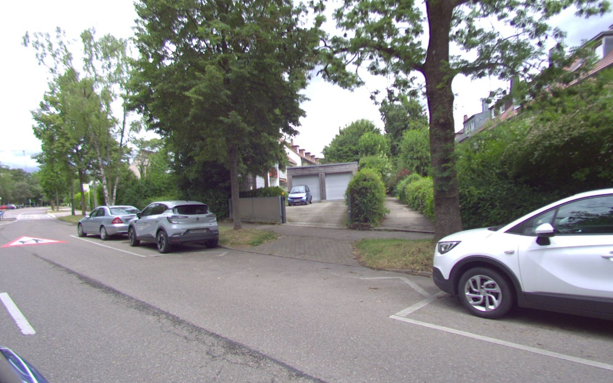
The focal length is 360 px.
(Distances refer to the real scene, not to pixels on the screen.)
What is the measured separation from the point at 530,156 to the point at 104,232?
15.8 meters

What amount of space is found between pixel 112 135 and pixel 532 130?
2864cm

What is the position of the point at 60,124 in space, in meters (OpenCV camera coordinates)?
(-20.59, -5.43, 30.51)

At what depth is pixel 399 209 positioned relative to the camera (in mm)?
23609

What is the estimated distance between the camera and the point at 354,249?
33.1ft

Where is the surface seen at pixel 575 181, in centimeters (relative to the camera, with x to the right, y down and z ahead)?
(742, -26, 968)

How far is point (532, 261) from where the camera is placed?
156 inches

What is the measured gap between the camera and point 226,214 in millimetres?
20962

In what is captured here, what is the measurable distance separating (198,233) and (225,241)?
4.78 feet

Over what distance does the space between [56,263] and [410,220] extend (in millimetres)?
13105

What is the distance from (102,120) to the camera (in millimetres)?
26356

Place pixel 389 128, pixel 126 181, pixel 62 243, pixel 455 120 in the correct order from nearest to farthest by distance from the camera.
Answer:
1. pixel 455 120
2. pixel 62 243
3. pixel 126 181
4. pixel 389 128

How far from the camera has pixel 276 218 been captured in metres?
17.9

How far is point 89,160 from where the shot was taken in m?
31.3

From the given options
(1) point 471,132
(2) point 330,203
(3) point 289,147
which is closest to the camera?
(3) point 289,147

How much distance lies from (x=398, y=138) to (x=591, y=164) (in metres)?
47.1

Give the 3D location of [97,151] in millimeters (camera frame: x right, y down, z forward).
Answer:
(-18727, -3460, 32431)

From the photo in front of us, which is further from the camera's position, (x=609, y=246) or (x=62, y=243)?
(x=62, y=243)

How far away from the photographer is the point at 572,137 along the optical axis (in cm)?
849

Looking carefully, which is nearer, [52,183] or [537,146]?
[537,146]

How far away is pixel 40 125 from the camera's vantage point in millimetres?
30097

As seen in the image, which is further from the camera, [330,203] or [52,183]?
[52,183]

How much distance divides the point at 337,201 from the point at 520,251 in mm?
25938
